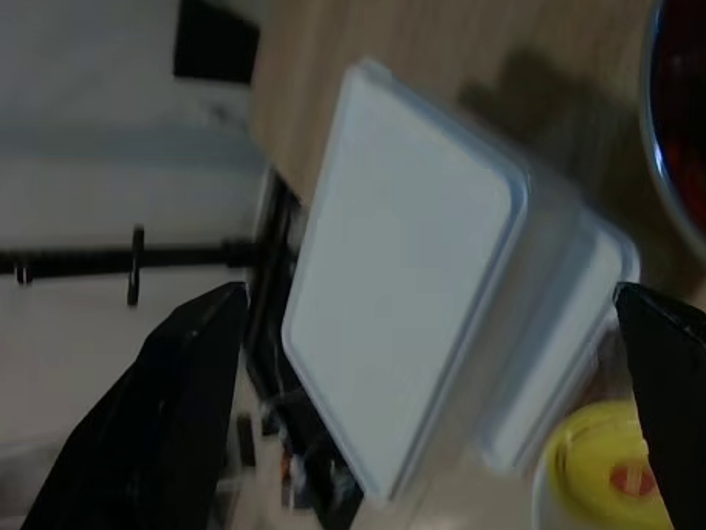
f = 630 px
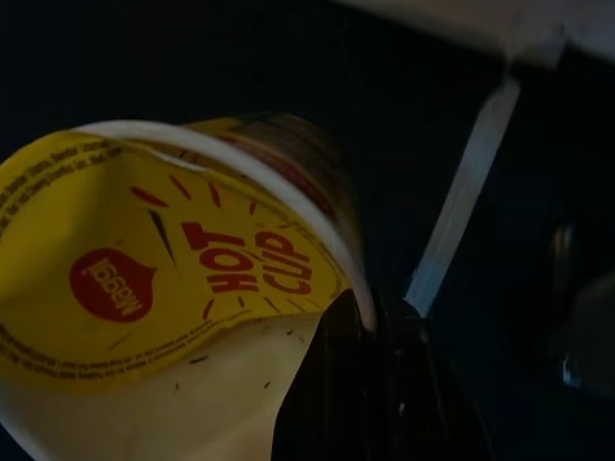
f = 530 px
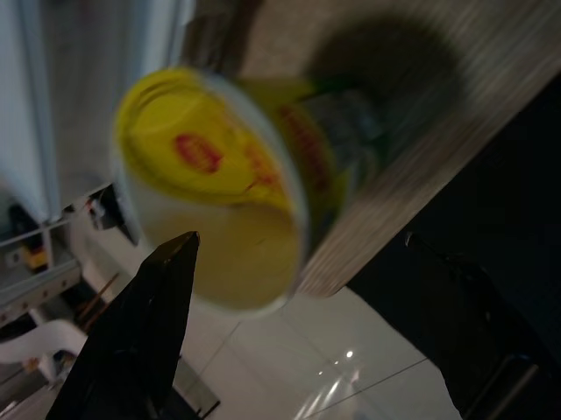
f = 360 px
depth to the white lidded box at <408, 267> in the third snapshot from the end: 315 millimetres
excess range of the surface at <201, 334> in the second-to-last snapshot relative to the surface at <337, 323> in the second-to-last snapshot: 53 millimetres
